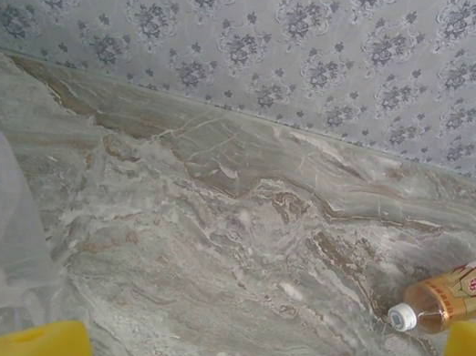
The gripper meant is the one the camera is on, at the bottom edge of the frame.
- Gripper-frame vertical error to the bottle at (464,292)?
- Down by 21.3 centimetres.
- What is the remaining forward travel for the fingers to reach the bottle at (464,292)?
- About 28.4 centimetres.
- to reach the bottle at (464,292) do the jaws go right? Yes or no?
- Yes.
